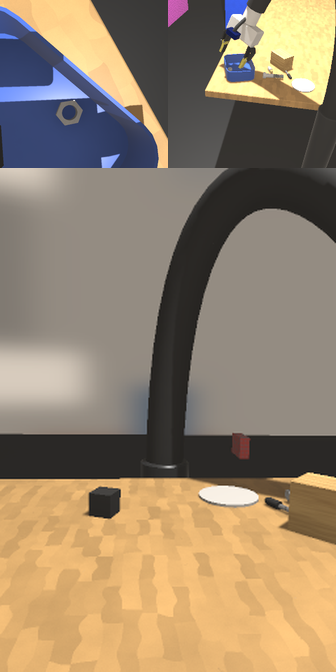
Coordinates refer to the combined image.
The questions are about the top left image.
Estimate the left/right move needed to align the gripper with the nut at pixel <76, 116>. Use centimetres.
1.4 cm to the left
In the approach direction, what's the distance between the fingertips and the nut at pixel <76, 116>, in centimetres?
3.4 cm
